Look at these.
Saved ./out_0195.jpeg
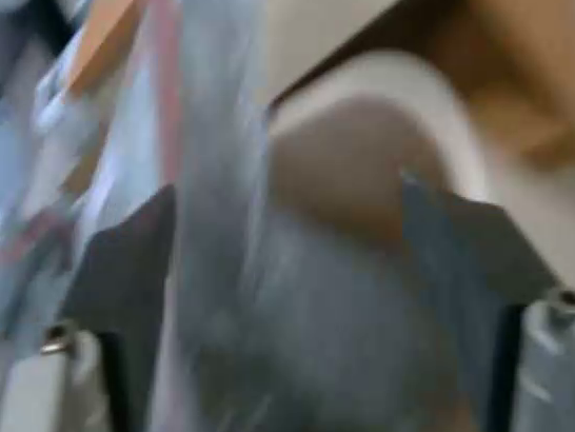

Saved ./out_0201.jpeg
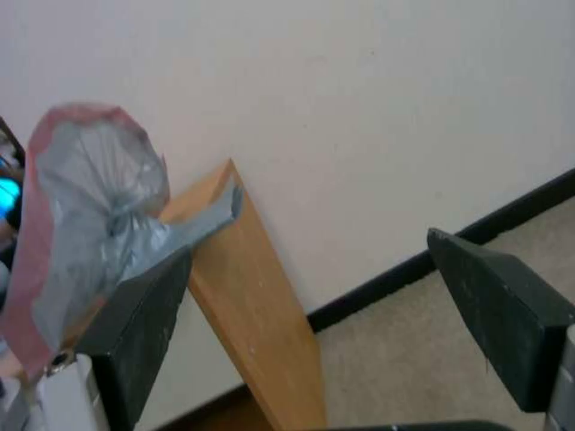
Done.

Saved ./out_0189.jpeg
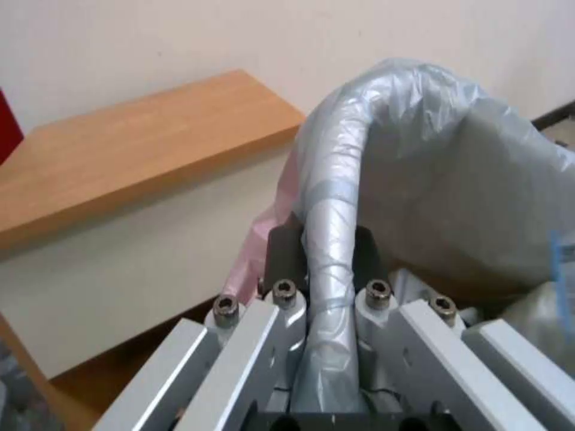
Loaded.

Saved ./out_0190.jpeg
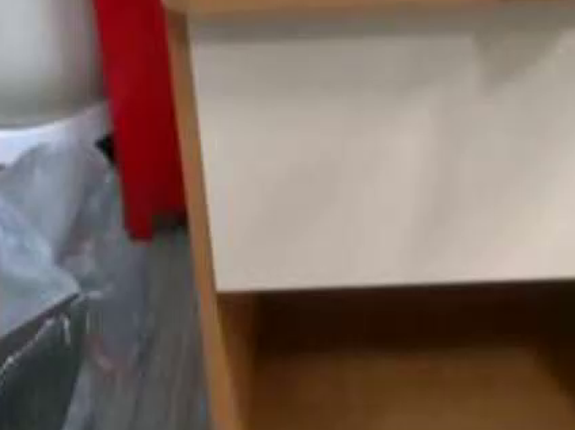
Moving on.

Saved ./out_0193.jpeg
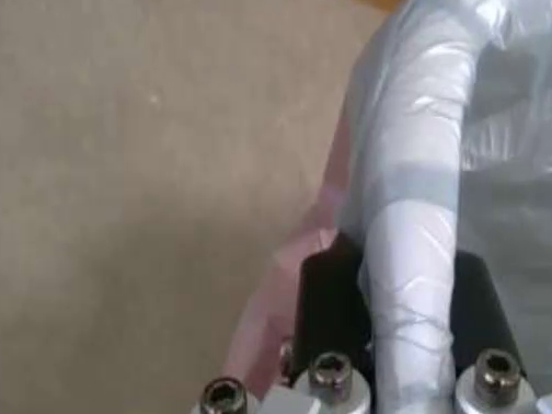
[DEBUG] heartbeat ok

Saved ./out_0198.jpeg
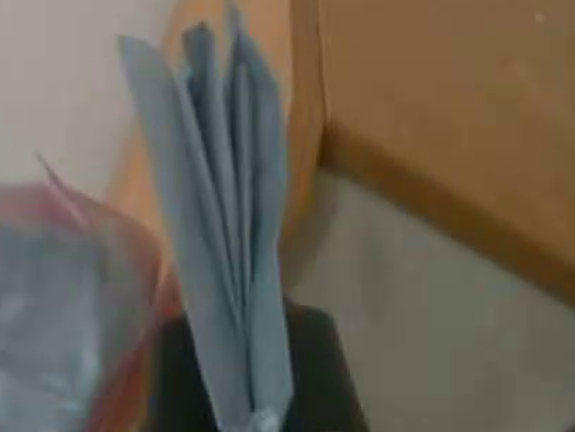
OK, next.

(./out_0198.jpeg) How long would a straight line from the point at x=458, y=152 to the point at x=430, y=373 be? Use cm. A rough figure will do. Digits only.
8

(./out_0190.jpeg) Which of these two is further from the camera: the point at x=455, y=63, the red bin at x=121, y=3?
red bin at x=121, y=3

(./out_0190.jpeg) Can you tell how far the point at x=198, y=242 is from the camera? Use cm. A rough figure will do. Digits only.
44

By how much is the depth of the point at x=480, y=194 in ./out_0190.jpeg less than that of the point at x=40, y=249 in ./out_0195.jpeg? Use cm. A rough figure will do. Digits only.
53

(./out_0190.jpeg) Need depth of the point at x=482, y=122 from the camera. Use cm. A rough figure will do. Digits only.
39

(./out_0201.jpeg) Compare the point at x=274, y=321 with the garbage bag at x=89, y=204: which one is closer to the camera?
garbage bag at x=89, y=204

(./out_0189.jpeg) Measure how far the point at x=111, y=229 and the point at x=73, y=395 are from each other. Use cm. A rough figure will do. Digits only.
23

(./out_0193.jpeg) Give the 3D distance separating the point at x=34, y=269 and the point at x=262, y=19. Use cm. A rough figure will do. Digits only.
24

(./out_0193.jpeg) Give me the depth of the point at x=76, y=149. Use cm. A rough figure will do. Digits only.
40

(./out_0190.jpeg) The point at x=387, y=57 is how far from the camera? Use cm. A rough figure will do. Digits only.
38

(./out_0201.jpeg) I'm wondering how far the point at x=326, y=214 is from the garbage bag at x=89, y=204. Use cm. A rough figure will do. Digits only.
50

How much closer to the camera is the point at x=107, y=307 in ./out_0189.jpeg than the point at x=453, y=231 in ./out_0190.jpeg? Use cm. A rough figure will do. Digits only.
8

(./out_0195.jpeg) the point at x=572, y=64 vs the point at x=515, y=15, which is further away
point at x=572, y=64

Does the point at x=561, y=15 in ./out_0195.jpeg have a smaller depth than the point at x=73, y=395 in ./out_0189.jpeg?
nope

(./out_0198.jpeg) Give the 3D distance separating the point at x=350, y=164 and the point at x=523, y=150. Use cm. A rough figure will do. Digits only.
10

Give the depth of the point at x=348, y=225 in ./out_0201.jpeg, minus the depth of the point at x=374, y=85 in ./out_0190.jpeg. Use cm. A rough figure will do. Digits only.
34

